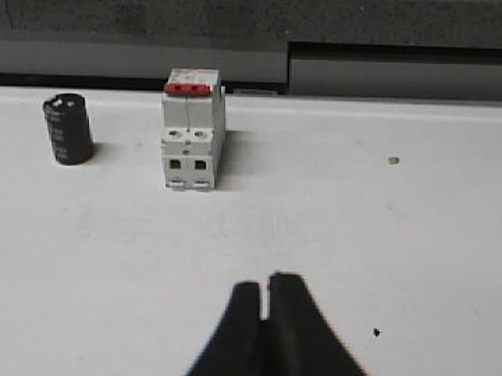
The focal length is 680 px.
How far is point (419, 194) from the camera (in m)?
0.486
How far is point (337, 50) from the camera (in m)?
0.597
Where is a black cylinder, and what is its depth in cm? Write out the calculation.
Pixel: (64, 110)
Endpoints: (61, 93), (75, 163)
Size in pixels = √((75 - 61)² + (163 - 93)²) = 71 px
Actual size ≈ 5.2 cm
Depth = focal length × actual size / size in pixels = 680 × 5.2 / 71 = 49.8 cm
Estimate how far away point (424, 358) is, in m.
0.368
